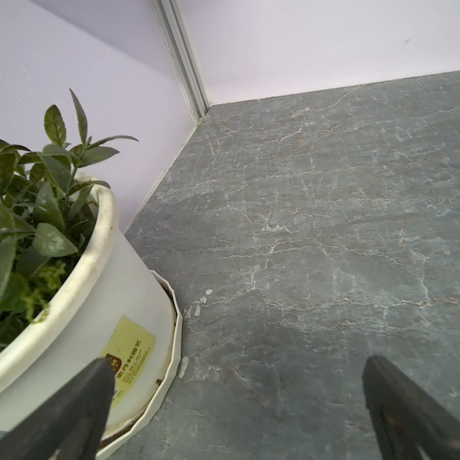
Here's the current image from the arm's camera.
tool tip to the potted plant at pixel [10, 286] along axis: 3.3cm
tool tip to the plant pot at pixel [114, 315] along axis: 6.2cm
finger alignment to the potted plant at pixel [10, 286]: 10.0cm left, 1.2cm up
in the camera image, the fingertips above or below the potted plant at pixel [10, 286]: below
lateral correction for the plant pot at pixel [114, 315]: left
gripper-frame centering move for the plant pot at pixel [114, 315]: 7.3cm left, 3.2cm down
